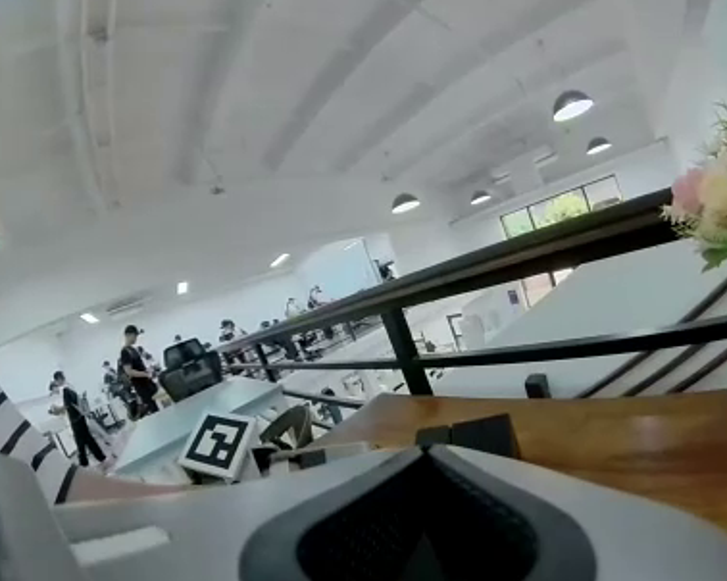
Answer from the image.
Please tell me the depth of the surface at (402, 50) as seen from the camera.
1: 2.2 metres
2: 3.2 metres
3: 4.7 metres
2

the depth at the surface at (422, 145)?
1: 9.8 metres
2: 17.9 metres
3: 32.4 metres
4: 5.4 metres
4

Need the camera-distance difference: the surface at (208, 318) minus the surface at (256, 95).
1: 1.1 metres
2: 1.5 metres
2

